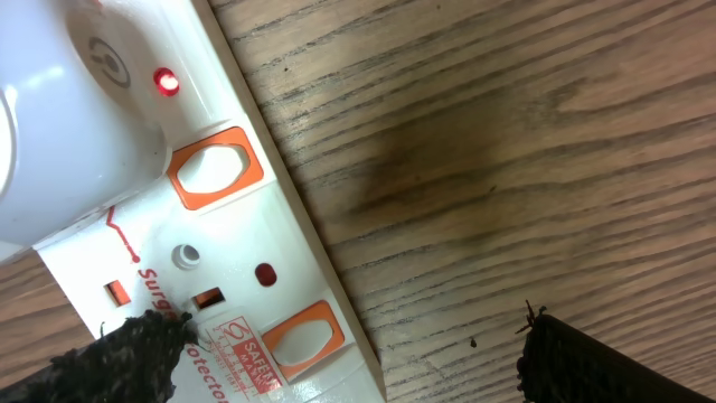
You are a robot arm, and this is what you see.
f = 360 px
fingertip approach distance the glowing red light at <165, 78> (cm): 2
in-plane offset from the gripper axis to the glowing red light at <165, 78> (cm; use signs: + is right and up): (-5, 6)
